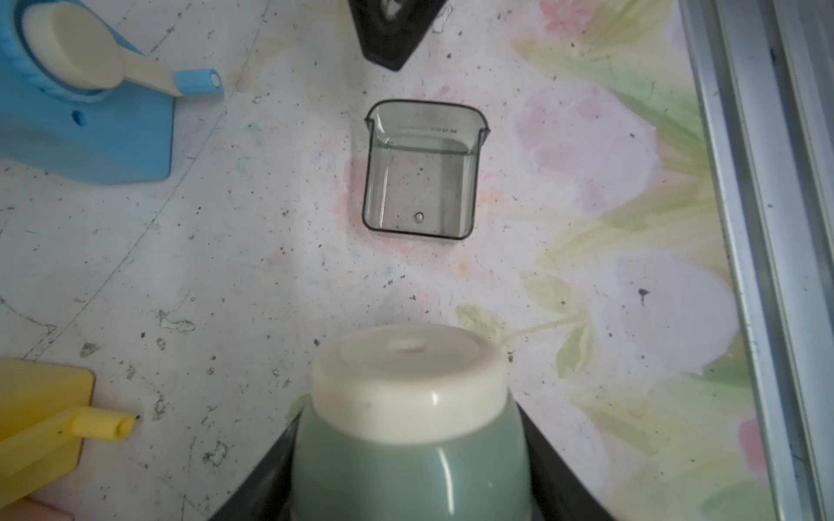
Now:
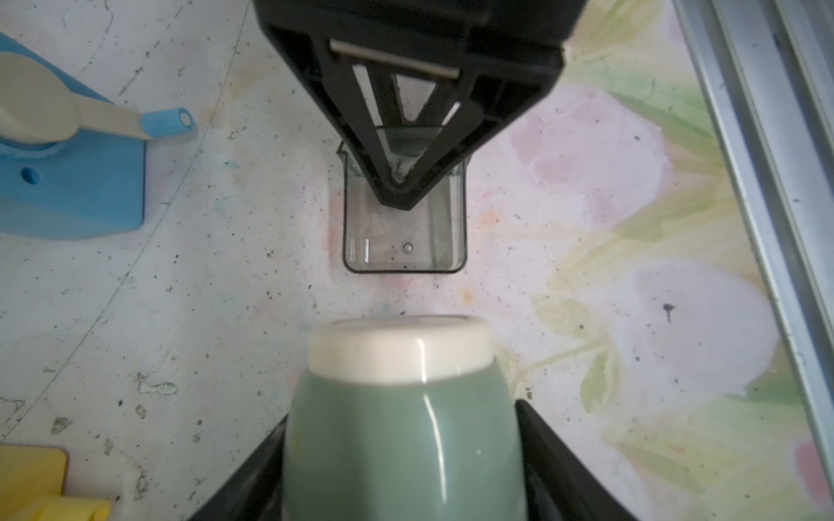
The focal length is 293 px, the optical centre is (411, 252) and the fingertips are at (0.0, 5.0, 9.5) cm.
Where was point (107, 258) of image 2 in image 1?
[135, 204]
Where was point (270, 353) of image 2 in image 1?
[281, 302]
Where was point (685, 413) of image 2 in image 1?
[647, 386]
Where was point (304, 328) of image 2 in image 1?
[313, 283]
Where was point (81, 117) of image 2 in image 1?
[125, 68]
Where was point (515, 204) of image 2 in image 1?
[514, 187]
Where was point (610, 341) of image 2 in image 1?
[587, 318]
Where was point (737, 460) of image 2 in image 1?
[687, 430]
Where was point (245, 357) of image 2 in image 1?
[258, 304]
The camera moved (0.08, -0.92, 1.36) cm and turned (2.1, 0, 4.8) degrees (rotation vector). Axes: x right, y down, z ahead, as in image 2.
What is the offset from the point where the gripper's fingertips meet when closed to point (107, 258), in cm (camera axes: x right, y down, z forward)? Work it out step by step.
In image 1: (135, 204)
Lens distortion: small
Corrected for the turn = (135, 204) rotated by (-2.1, 0, -4.8) degrees = (133, 238)
Parallax in x = 133 - 107 = 26 px
Pixels from centre = 133 - 411 = -278 px
Depth = (focal length * move right - pixels from centre * move ahead) / parallax = (293 * 0.08 - (-278) * 1.36) / 26 = (23.44 - (-378.08)) / 26 = 401.52 / 26 = 15.4 cm
Right of the camera = (x - centre x) * depth / focal length = (107 - 411) * 15.4 / 293 = -16.0 cm
Down from the camera = (y - centre y) * depth / focal length = (258 - 252) * 15.4 / 293 = 0.3 cm
From the fingertips = (right, down, depth) - fingertips = (-16.0, 0.3, 15.4) - (0.0, 5.0, 9.5) = (-16.0, -4.7, 5.9) cm
Between the fingers? no
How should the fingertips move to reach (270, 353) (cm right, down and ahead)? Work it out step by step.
In image 1: (281, 302)
Lens distortion: small, but non-square pixels can throw off triangulation
Depth ~ 14.1 cm
Right of the camera ~ -6.8 cm
Down from the camera ~ 4.5 cm
From the fingertips = (right, down, depth) - fingertips = (-6.8, 4.5, 14.1) - (0.0, 5.0, 9.5) = (-6.8, -0.5, 4.6) cm
Between the fingers? no
